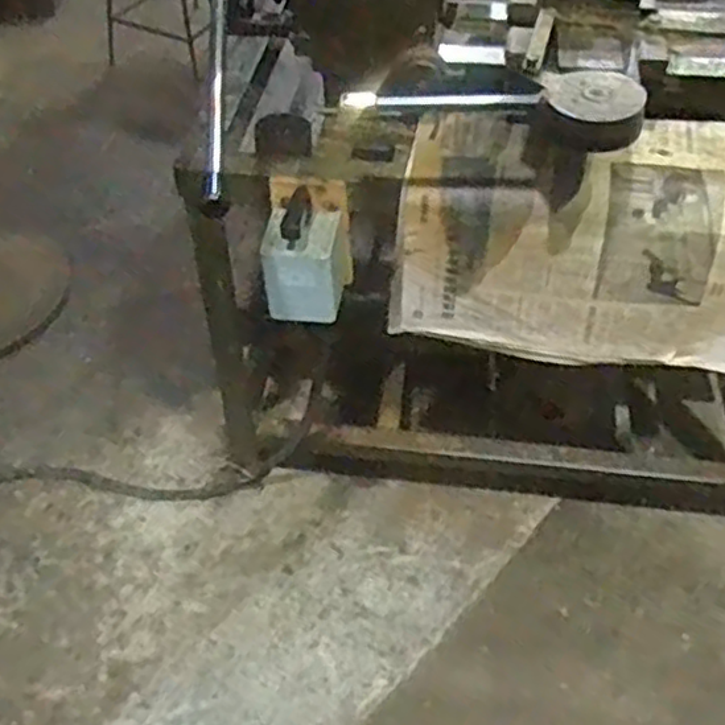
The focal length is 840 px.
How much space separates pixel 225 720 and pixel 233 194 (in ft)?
2.684

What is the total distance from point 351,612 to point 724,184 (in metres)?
0.915

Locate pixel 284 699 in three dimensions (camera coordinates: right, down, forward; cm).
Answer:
(-12.4, 53.0, 137.8)

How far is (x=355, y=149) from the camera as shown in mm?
1143

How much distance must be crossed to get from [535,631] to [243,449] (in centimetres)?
61.2

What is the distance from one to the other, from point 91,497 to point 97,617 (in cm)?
24.2

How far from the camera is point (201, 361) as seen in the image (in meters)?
1.873

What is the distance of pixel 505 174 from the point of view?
1.046 metres

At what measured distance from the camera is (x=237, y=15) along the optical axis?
110.2cm

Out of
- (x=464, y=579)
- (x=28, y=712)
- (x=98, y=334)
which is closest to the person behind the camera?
(x=28, y=712)

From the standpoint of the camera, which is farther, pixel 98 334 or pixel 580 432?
pixel 98 334

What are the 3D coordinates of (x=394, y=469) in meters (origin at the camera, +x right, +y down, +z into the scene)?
(0.059, 0.198, 1.604)

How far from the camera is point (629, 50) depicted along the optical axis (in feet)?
3.205

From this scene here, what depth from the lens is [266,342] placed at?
1468 millimetres

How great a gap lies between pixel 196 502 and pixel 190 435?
16.2 cm

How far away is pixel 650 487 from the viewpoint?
1.604 meters

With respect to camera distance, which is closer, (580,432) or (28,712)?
(28,712)

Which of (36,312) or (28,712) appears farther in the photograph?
(36,312)

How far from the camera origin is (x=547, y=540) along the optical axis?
5.097ft

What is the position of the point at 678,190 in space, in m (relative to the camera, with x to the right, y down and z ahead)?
(0.383, -0.209, 1.014)

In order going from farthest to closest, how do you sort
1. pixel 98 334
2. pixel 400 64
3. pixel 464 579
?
pixel 98 334
pixel 464 579
pixel 400 64

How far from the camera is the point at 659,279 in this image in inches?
42.03

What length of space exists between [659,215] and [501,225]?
191 millimetres
